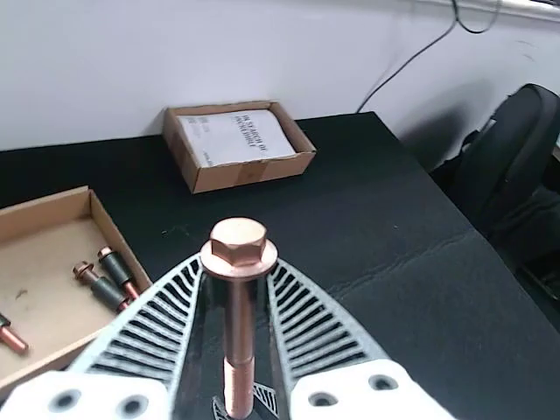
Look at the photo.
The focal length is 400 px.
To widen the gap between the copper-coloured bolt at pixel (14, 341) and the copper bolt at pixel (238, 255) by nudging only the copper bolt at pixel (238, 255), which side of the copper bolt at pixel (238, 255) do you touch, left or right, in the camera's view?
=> left
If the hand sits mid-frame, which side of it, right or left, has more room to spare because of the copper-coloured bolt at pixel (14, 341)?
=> right
